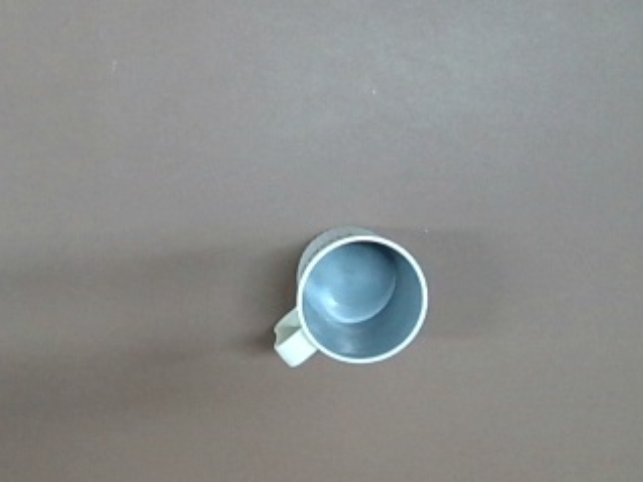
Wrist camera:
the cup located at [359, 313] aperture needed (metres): 0.10
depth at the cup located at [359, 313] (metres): 0.60
